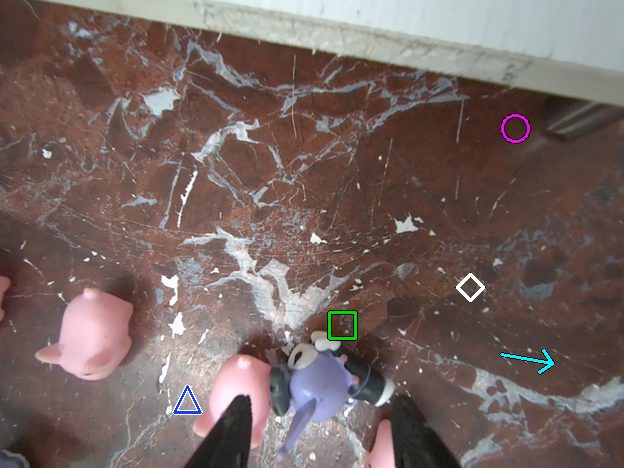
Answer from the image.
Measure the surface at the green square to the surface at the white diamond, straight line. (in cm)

7.2

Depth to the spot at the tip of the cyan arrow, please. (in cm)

15.0

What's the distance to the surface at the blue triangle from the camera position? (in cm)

17.0

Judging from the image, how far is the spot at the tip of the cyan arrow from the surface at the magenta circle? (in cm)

11.9

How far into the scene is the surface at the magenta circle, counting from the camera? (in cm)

15.5

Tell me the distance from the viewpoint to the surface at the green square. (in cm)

16.2

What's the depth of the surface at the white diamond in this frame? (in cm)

15.5

